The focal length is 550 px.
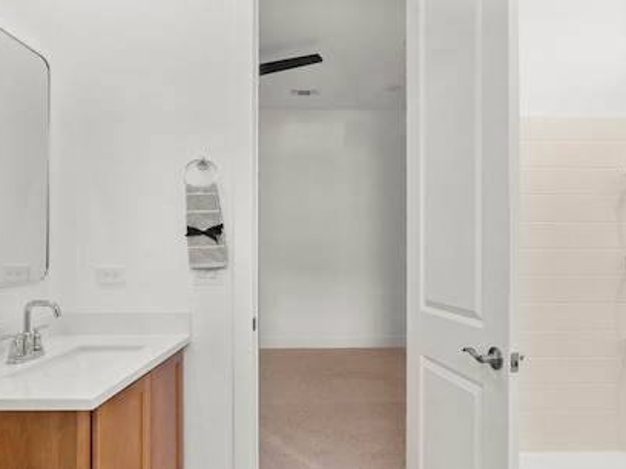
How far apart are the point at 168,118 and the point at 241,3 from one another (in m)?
0.58

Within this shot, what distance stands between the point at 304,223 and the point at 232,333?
13.2ft

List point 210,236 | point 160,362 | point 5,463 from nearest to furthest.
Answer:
point 5,463
point 160,362
point 210,236

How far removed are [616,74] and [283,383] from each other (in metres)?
3.46

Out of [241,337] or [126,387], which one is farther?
[241,337]

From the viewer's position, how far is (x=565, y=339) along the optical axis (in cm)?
214

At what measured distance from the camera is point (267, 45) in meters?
4.16

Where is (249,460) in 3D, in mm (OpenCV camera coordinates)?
(-266, 953, 2314)

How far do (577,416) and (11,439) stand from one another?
196 cm

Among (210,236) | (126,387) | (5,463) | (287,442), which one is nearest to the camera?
(5,463)

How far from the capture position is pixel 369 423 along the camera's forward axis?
141 inches

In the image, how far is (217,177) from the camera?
2.35 m

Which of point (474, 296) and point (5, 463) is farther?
point (474, 296)

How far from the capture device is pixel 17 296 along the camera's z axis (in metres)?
2.07

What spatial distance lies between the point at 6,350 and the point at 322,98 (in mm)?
4546

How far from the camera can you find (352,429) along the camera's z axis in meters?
3.46

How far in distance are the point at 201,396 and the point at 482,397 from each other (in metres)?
1.23

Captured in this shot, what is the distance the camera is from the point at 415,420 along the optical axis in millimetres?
2132

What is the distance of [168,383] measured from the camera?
6.96 feet

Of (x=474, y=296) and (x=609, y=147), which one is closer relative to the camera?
(x=474, y=296)

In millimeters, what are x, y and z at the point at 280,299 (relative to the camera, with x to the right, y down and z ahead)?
(-371, 747, 6293)

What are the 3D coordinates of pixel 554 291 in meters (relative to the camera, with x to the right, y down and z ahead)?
(0.96, 0.23, 2.14)

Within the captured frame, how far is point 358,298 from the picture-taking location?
6.32 m
